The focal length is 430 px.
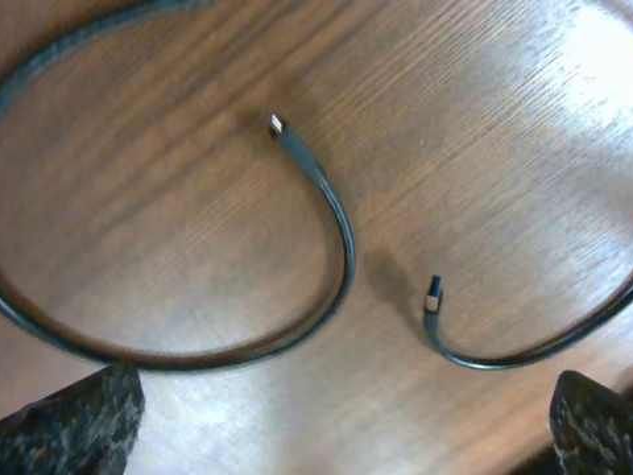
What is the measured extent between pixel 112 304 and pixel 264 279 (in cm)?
6.8

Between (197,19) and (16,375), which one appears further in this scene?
(16,375)

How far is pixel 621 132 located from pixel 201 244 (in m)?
0.207

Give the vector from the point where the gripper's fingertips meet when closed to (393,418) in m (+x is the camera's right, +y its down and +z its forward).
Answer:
(0.041, 0.081, 0.172)

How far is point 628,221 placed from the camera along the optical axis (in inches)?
8.67

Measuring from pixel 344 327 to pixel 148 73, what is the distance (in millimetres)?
148

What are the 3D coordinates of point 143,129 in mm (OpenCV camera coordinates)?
(-66, -41, 170)

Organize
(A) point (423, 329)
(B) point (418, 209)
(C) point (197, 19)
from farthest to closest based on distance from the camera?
1. (A) point (423, 329)
2. (B) point (418, 209)
3. (C) point (197, 19)

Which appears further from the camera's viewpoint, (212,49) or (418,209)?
(418,209)

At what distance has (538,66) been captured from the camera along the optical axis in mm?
176

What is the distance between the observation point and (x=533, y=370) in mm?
265

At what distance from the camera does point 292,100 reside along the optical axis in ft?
0.561

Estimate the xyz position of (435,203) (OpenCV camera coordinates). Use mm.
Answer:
(57, -16, 200)

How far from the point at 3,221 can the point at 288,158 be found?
115mm

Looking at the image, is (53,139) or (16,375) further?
(16,375)

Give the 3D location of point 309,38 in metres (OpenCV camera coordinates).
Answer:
(-0.002, -0.075, 0.161)

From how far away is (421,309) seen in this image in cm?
22.9

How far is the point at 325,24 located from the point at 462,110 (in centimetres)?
6.8

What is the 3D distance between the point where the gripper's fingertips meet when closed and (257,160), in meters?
0.112

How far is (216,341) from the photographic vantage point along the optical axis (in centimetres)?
22.0

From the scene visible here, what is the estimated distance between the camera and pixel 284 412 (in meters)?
0.250

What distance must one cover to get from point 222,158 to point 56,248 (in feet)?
0.260

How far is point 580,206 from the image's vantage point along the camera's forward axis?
0.694 ft

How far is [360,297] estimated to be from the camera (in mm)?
220

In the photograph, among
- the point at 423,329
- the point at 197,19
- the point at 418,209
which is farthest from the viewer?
the point at 423,329

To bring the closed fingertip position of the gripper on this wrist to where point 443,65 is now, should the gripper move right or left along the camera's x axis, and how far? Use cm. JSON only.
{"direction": "right", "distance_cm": 4.4}

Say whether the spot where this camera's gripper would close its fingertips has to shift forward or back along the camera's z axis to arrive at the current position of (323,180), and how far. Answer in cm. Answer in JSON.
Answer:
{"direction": "forward", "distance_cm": 9.1}
